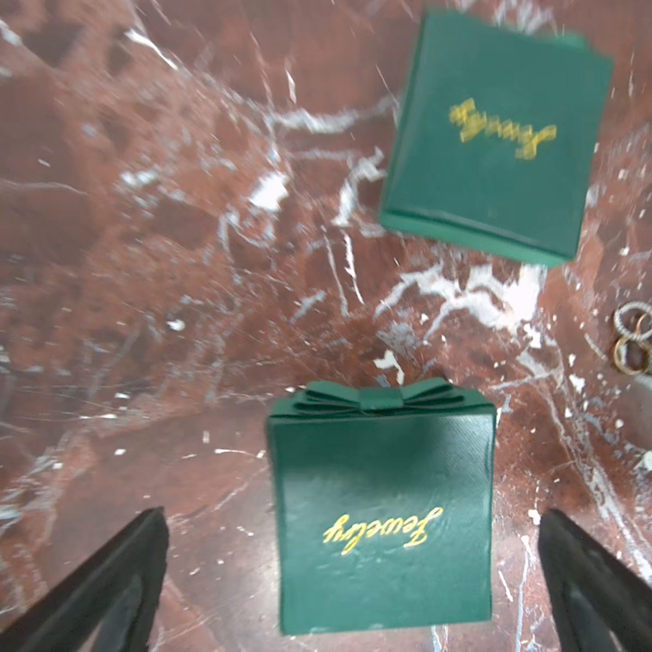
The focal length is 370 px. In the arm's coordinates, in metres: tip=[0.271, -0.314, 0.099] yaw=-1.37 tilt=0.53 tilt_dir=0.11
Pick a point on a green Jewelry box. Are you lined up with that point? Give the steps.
Green Jewelry box: pixel (381, 458)
Spot straight below the gripper: (349, 479)
Error right in the image: about 0.012 m
Error up in the image: about 0.007 m
Image right, in the arm's axes = (cos(yaw), sin(yaw)) = (cos(-1.37), sin(-1.37)) = (0.199, -0.980)
Image up, in the arm's axes = (-sin(yaw), cos(yaw)) = (0.980, 0.199)
Move = error right * image right + error up * image up = 0.012 * (0.199, -0.980) + 0.007 * (0.980, 0.199) = (0.009, -0.010) m
Target = tip + move = (0.271, -0.314) + (0.009, -0.010) = (0.280, -0.324) m
Distance to move = sqrt(0.009^2 + (-0.010)^2) = 0.013 m
Lined up (within 0.02 m)? 0.013 < 0.02, so yes
